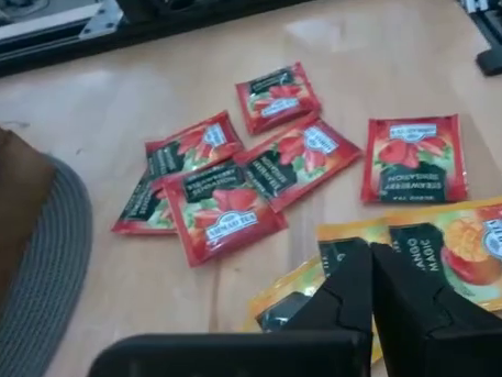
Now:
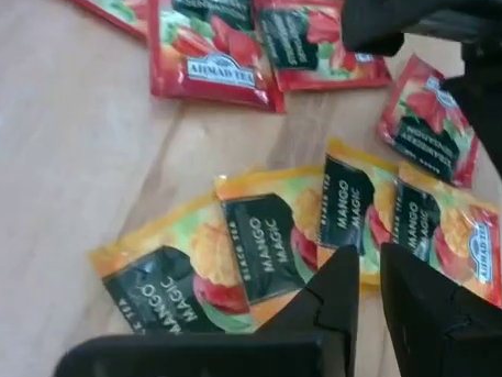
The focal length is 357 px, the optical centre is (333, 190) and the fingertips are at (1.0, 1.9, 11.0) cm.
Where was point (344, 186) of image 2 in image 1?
[342, 257]
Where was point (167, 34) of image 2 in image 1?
[189, 221]
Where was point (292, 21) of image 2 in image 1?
[267, 158]
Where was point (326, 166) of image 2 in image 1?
[321, 250]
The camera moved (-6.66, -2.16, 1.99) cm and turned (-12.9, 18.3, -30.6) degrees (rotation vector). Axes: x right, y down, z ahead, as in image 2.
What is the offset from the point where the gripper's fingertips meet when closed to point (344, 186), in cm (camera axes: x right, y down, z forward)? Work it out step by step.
In image 1: (342, 257)
Lens distortion: small
Without the rotation = (342, 257) rotated by (12.9, -18.3, 30.6) degrees = (215, 144)
Shift in x = 215 − 344 = -129 px
Pixels from centre = 215 − 333 = -118 px
Depth = (focal length × move right − pixels from centre × move ahead) / shift = (357 × (-6.66) − (-118) × 1.99) / (-129) = (-2377.62 − (-234.82)) / (-129) = -2142.8 / (-129) = 16.6 cm
Right of the camera = (x − centre x) × depth / focal length = (344 − 333) × 16.6 / 357 = 0.5 cm
Down from the camera = (y − centre y) × depth / focal length = (186 − 190) × 16.6 / 357 = -0.2 cm
From the fingertips = (right, down, depth) − fingertips = (0.5, -0.2, 16.6) − (1.0, 1.9, 11.0) = (-0.5, -2.1, 5.6) cm
Would the fingertips close on that exact spot? no
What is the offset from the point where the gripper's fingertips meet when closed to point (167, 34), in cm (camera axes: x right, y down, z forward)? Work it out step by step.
In image 1: (189, 221)
Lens distortion: small
Without the rotation = (189, 221) rotated by (12.9, -18.3, 30.6) degrees = (58, 8)
Shift in x = 58 − 167 = -109 px
Pixels from centre = 58 − 333 = -275 px
Depth = (focal length × move right − pixels from centre × move ahead) / shift = (357 × (-6.66) − (-275) × 1.99) / (-109) = (-2377.62 − (-547.25)) / (-109) = -1830.37 / (-109) = 16.8 cm
Right of the camera = (x − centre x) × depth / focal length = (167 − 333) × 16.8 / 357 = -7.8 cm
Down from the camera = (y − centre y) × depth / focal length = (34 − 190) × 16.8 / 357 = -7.3 cm
From the fingertips = (right, down, depth) − fingertips = (-7.8, -7.3, 16.8) − (1.0, 1.9, 11.0) = (-8.8, -9.2, 5.8) cm
Would the fingertips close on that exact spot? no
